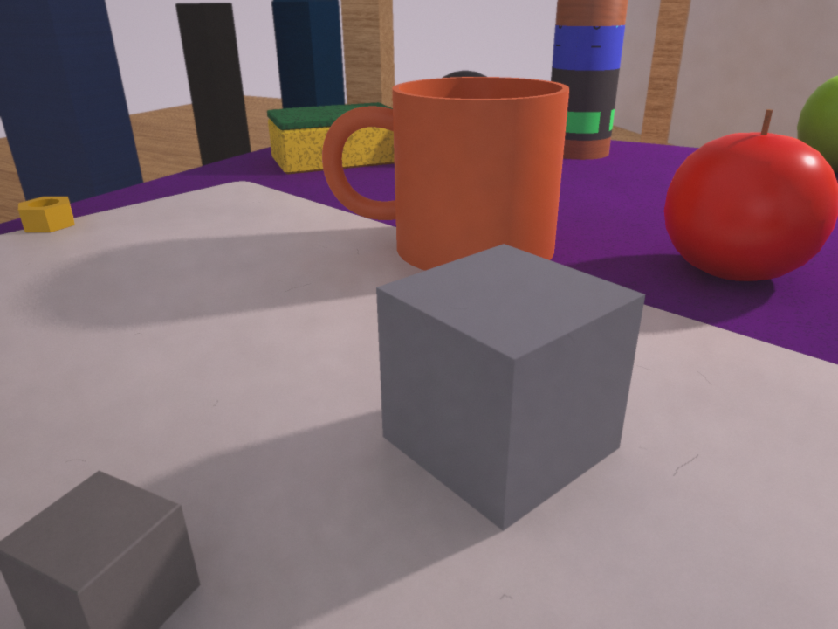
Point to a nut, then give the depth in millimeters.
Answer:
(46, 214), 354 millimeters

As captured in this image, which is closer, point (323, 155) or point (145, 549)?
point (145, 549)

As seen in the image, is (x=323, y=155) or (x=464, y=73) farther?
(x=464, y=73)

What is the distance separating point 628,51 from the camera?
13.485 ft

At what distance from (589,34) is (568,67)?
27mm

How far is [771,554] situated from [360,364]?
13.6cm

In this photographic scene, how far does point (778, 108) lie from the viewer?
303.4 centimetres

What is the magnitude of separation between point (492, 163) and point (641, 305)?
12.8cm

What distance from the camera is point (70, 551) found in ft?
0.393

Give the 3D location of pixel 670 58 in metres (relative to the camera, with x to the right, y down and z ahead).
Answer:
(1.210, -1.227, 3.022)

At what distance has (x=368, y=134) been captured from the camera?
1.571ft

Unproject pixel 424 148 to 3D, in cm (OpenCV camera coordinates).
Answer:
(0.2, -7.3, 27.7)

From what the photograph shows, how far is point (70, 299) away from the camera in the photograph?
0.279 metres

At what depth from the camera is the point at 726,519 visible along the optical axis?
0.158 metres

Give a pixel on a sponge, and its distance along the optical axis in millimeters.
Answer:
[310,131], 462 millimeters

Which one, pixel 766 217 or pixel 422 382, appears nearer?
pixel 422 382

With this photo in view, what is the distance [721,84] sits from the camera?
336.7 centimetres

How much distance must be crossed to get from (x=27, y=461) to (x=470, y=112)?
0.659 feet

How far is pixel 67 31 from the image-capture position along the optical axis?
1.548 metres
